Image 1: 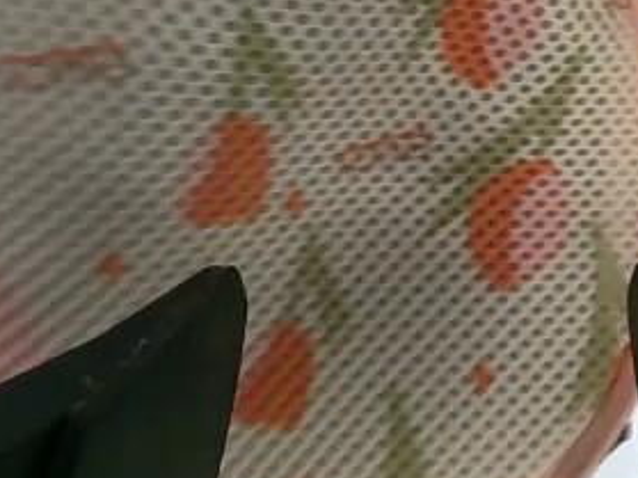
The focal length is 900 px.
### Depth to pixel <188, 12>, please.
~15 cm

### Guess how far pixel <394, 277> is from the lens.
~16 cm

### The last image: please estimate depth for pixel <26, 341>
~16 cm

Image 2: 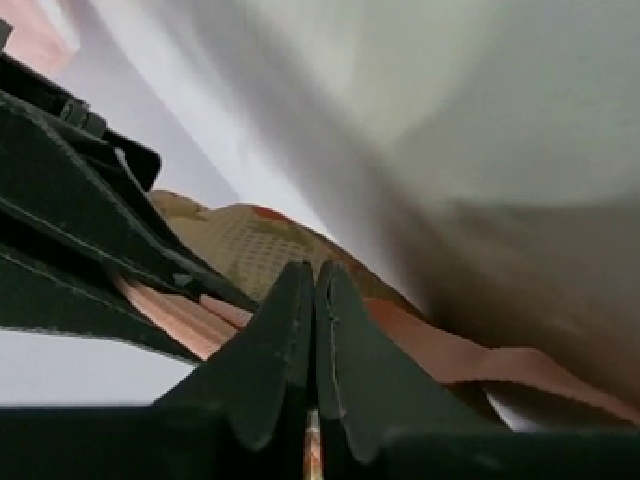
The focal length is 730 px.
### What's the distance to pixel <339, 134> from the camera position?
~21 cm

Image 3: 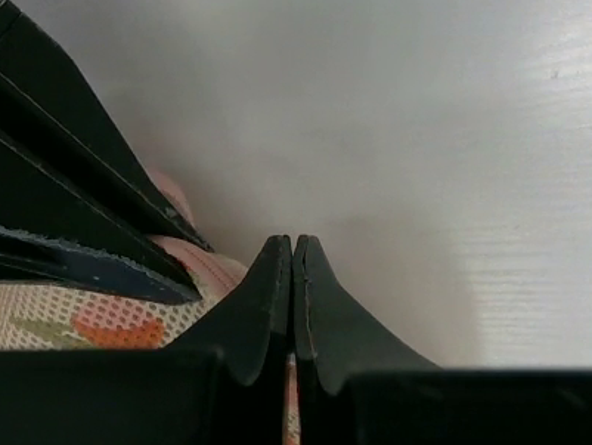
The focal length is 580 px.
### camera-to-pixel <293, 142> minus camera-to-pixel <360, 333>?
~11 cm

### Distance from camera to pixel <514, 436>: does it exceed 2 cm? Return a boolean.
true

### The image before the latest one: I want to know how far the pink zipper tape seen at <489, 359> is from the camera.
~15 cm

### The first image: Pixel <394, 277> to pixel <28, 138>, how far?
~7 cm

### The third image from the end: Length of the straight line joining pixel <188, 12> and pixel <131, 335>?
~6 cm

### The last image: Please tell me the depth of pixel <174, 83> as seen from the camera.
~20 cm

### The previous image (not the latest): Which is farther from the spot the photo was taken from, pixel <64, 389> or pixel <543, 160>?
pixel <64, 389>

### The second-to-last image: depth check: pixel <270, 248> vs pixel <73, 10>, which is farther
pixel <73, 10>

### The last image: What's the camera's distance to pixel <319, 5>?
~18 cm

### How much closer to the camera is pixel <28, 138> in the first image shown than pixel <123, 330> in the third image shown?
3 cm

